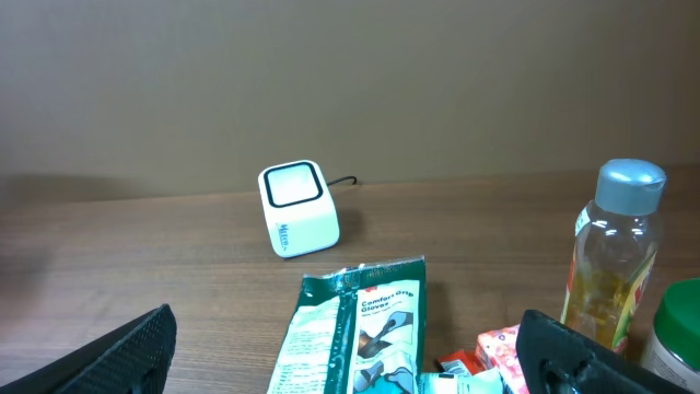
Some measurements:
How far does the point at (104,55) lie from the point of view of this shot? 61.1 cm
i need the depth for the point at (656,294) 32.7 cm
ok so the point at (438,294) and the point at (362,221), which one is further away from the camera in this shot the point at (362,221)
